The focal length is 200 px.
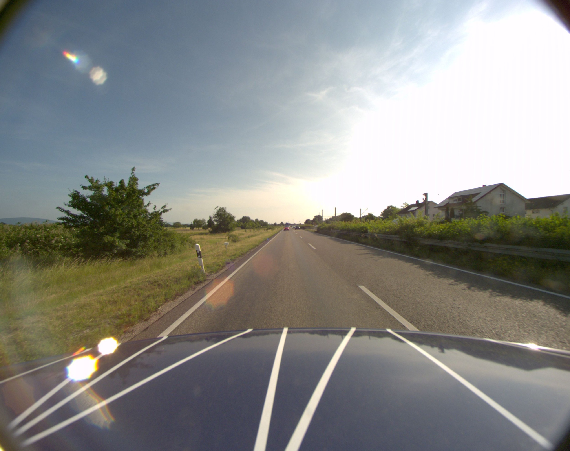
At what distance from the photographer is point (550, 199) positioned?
46201mm

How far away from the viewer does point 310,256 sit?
10.6 metres

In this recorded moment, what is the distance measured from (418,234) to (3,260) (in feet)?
79.7

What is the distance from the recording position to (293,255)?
36.4 feet

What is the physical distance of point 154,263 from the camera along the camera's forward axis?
14.0 metres

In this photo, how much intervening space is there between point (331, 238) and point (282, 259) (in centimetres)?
1491

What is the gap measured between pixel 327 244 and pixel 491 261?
10449mm

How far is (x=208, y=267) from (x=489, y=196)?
60.1 meters

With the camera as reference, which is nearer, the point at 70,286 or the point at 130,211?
the point at 70,286

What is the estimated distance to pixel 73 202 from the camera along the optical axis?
1149 cm

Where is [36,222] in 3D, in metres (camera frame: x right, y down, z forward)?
(-21.49, -0.49, 17.25)

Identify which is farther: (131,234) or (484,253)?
(131,234)

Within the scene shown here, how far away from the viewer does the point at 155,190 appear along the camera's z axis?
43.9ft

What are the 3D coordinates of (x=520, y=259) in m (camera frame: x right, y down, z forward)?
(6.55, 0.87, 5.59)

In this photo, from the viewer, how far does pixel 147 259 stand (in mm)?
14139

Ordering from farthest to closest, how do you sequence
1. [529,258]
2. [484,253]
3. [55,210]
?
1. [55,210]
2. [484,253]
3. [529,258]

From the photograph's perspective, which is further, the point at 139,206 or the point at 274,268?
the point at 139,206

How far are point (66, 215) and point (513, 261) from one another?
20713mm

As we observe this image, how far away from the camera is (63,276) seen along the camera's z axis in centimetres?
914

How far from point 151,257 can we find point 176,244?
9.74 ft

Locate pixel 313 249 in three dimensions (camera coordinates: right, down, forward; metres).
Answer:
(1.89, 1.47, 13.63)

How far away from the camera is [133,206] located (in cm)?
1320

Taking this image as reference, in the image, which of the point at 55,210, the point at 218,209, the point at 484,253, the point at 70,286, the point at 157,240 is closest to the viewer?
the point at 484,253
